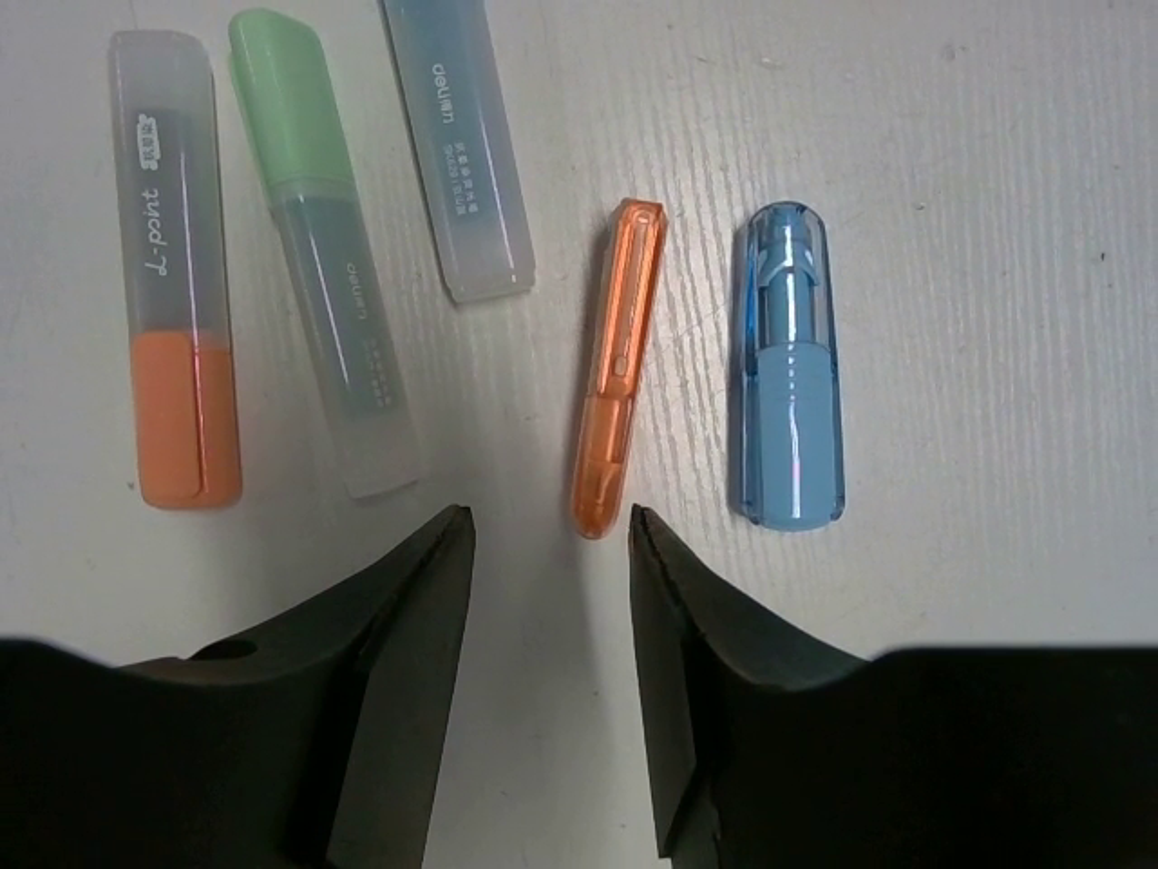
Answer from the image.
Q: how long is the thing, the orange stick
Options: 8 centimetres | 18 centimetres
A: 8 centimetres
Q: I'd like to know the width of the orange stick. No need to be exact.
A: 1 centimetre
